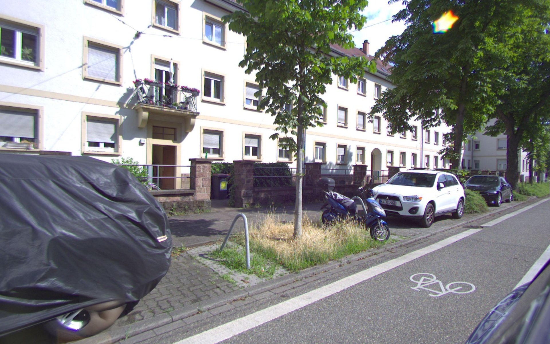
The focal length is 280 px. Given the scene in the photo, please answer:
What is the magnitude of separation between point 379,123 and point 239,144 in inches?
635

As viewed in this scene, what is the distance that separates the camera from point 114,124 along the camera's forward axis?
41.5 ft

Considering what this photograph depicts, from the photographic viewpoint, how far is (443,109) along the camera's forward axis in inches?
523

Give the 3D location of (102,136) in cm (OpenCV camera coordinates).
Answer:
(-734, -135, 1238)

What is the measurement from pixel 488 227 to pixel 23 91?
1624cm

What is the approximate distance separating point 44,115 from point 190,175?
6992 mm

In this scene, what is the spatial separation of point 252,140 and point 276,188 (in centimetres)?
745

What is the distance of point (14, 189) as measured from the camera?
2454mm

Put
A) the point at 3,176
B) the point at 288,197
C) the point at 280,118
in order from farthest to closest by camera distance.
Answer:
the point at 288,197 → the point at 280,118 → the point at 3,176

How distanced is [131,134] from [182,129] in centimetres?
243

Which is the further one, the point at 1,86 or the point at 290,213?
the point at 1,86

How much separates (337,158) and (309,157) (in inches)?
130

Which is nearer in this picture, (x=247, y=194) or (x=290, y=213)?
(x=290, y=213)

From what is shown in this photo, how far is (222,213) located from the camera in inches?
330

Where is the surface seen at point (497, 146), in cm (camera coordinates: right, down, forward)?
(3446, -333, 4336)

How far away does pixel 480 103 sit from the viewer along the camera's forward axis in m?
13.7

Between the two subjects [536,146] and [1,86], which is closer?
[1,86]

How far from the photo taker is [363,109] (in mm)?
24930

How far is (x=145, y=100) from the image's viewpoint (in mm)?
12725

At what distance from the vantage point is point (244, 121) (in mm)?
16935

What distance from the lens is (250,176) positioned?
32.5 ft

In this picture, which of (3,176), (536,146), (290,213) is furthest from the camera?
(536,146)

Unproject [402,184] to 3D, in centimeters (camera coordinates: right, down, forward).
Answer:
(403, 48, 875)
